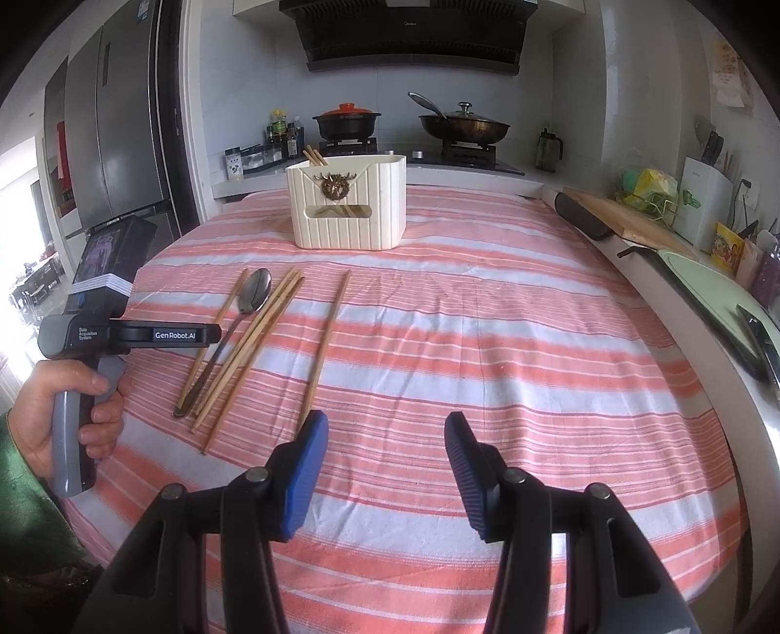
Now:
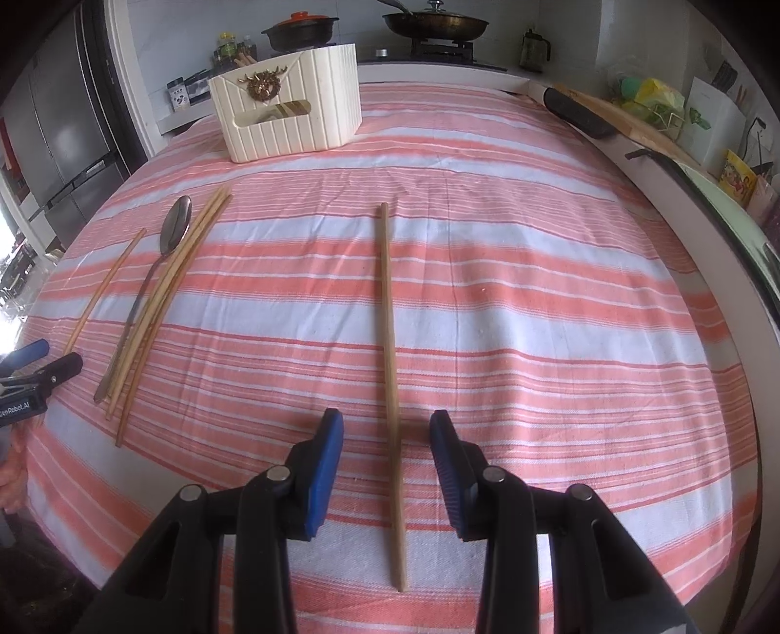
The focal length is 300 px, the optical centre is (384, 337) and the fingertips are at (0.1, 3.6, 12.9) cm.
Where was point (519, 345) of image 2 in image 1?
[526, 402]
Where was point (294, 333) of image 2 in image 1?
[370, 388]
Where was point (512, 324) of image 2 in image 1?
[521, 389]
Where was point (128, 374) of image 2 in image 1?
[216, 401]
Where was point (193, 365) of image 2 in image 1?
[285, 402]
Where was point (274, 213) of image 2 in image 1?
[344, 299]
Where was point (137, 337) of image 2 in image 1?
[227, 375]
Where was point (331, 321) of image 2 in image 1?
[397, 383]
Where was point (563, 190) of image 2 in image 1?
[564, 292]
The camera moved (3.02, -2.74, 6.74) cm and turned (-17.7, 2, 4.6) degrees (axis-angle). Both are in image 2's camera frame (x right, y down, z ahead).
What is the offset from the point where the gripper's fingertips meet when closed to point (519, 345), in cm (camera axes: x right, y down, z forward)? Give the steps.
Match in image 1: (526, 402)
Lens distortion: too large to triangulate
Depth ≈ 14.3 cm
Right of the camera ≈ 6.9 cm
Down from the camera ≈ 0.4 cm
From the fingertips = (right, down, depth) − fingertips = (6.9, 0.4, 14.3) − (0.1, 3.6, 12.9) = (6.8, -3.2, 1.4) cm
Between the fingers? no
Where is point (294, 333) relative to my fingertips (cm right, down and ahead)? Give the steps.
Match in image 1: (370, 388)
Lens distortion: small
With the camera's turn undone = (370, 388) rotated by (17.7, -2, -4.6) degrees = (360, 296)
Shift in x = 360 − 294 = 66 px
Pixels from centre = 360 − 384 = -24 px
Depth = (focal length × move right − pixels from centre × move ahead) / shift = (300 × 3.02 − (-24) × 6.74) / 66 = (906 − (-161.76)) / 66 = 1067.76 / 66 = 16.2 cm
Right of the camera ≈ -5.1 cm
Down from the camera ≈ -0.2 cm
From the fingertips = (right, down, depth) − fingertips = (-5.1, -0.2, 16.2) − (0.1, 3.6, 12.9) = (-5.2, -3.8, 3.3) cm
Between the fingers? no
